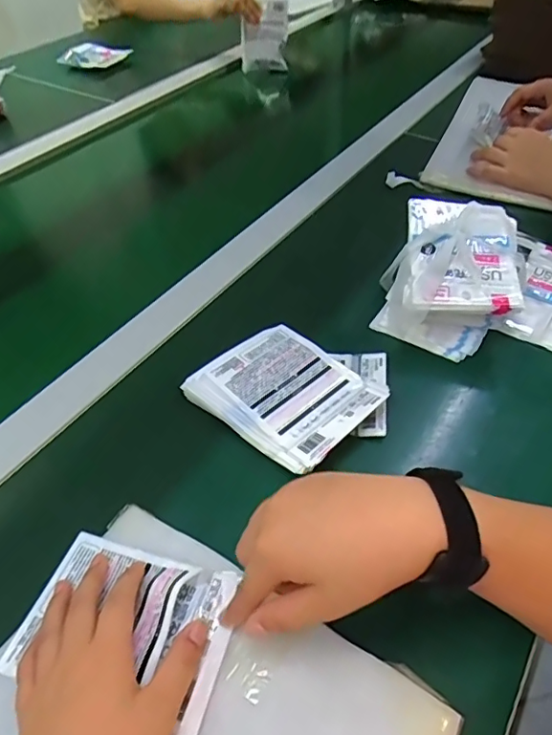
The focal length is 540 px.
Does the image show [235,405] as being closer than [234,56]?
Yes

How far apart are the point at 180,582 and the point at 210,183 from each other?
1403 mm

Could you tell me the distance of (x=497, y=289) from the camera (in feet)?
1.641

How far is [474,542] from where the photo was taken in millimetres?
294

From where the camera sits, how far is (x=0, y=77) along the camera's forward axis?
3.303 feet

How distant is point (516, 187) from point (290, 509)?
605 millimetres

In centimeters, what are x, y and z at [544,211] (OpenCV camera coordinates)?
(35.5, -20.6, 70.4)

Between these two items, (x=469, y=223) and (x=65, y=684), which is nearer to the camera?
(x=65, y=684)

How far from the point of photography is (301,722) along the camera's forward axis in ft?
1.027

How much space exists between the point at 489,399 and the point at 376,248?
0.399m

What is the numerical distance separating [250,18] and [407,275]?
824mm

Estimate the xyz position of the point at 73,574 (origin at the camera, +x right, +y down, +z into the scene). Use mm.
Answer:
(-143, 147, 386)

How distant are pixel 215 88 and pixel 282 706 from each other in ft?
3.985

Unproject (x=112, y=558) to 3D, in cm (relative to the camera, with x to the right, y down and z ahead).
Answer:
(-11.8, 13.8, 39.3)

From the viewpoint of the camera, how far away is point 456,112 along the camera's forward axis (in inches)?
32.60

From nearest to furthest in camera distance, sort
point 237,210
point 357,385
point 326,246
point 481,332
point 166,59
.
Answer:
point 357,385 → point 481,332 → point 326,246 → point 166,59 → point 237,210

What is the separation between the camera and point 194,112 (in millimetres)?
1342

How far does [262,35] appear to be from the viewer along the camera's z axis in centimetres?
108.5

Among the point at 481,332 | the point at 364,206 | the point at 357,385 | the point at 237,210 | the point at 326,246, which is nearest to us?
the point at 357,385

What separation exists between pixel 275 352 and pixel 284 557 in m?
0.244

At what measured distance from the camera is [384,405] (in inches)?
18.82

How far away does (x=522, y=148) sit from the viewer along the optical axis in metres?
0.696

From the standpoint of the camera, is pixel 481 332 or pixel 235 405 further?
pixel 481 332
